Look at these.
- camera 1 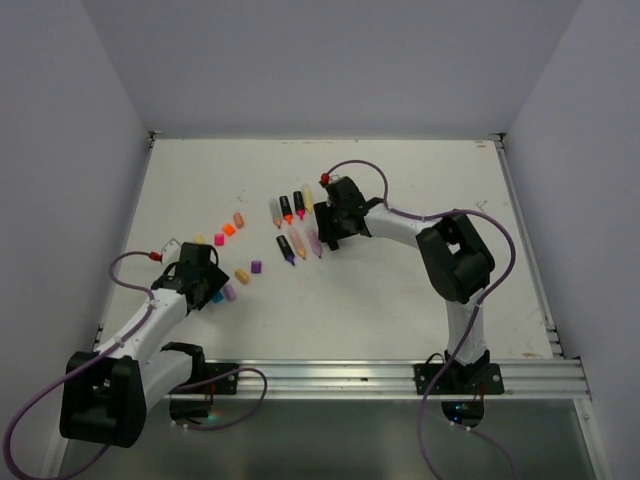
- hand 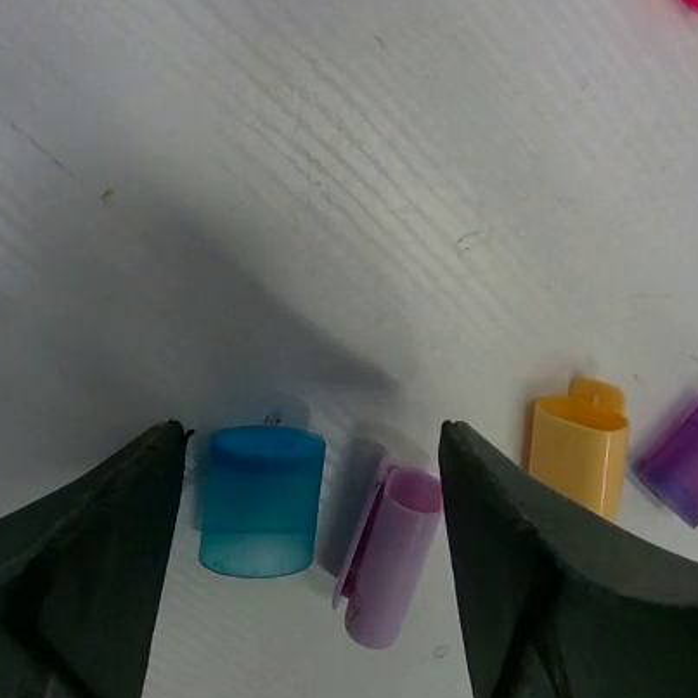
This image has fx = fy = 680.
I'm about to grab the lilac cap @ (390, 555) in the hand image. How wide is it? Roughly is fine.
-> 2cm
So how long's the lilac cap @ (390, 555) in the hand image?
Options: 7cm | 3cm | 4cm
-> 4cm
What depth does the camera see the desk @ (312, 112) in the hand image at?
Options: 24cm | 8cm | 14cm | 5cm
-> 14cm
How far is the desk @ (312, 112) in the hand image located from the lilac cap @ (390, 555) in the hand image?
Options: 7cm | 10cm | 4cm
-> 10cm
